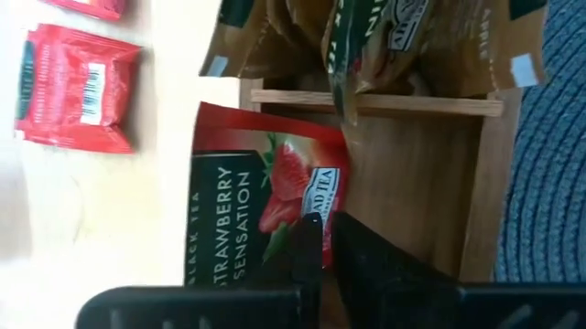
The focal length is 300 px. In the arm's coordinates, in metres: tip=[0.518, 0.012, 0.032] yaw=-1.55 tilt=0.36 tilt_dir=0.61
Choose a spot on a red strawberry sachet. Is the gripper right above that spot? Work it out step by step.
Red strawberry sachet: pixel (265, 215)
Where the gripper would land: (329, 206)
Error right in the picture ≈ -0.014 m
Error up in the picture ≈ 0.006 m, ignoring height (the point only appears below the landing spot because of the viewpoint)
Picture right, in the arm's axes = (cos(yaw), sin(yaw)) = (cos(-1.55), sin(-1.55)) = (0.021, -1.000)
Picture up, in the arm's axes = (-sin(yaw), cos(yaw)) = (1.000, 0.021)
Move = error right · picture right + error up · picture up = -0.014 · (0.021, -1.000) + 0.006 · (1.000, 0.021) = (0.006, 0.014) m
Goal = tip + move = (0.518, 0.012) + (0.006, 0.014) = (0.524, 0.026) m
Length of the move = √(0.006² + 0.014²) = 0.015 m
Lined up (within 0.02 m)? 0.015 < 0.02, so yes
